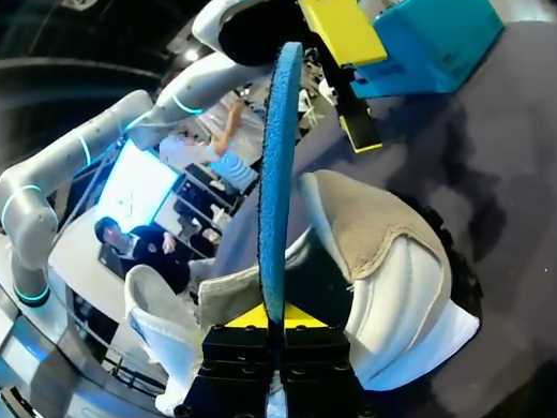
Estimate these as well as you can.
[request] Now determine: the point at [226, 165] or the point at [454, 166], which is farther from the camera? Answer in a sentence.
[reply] The point at [226, 165] is further away.
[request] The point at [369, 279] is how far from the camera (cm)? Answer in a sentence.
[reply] It's about 8.3 cm away.
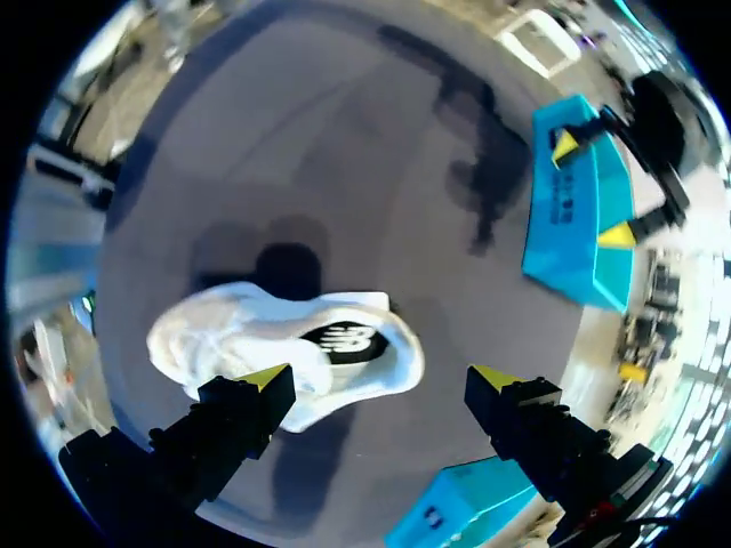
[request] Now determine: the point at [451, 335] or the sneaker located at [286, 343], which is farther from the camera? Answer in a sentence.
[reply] The point at [451, 335] is further away.
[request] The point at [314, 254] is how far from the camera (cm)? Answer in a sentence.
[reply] It's about 25.6 cm away.
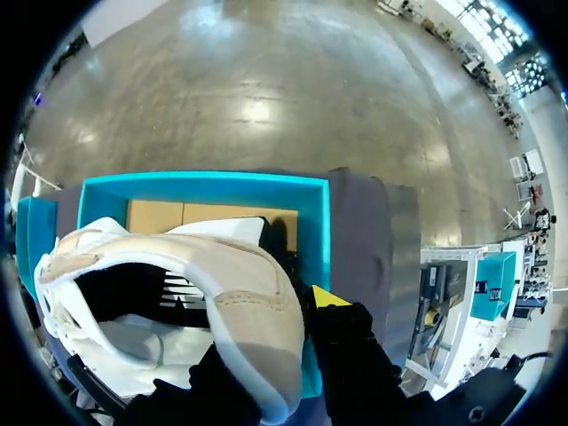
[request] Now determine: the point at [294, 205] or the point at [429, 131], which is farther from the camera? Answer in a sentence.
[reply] The point at [429, 131] is further away.
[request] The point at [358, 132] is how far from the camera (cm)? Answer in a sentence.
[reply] It's about 137.7 cm away.
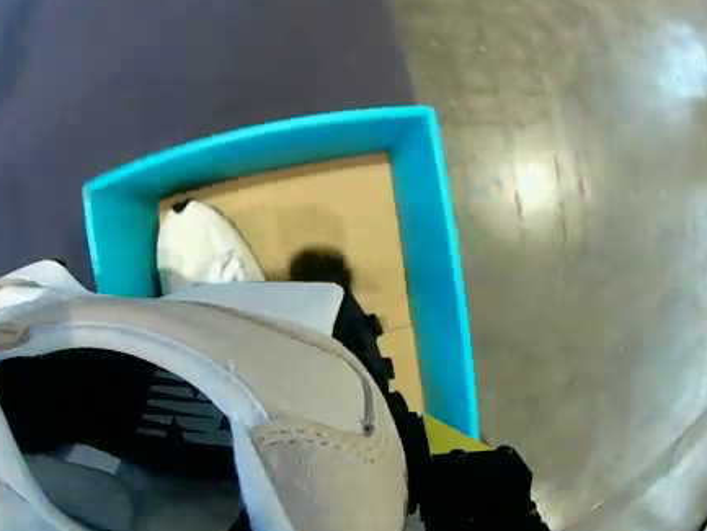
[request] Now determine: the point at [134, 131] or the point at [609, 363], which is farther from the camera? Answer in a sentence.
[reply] The point at [609, 363] is further away.
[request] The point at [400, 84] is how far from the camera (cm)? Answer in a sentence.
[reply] It's about 38.7 cm away.
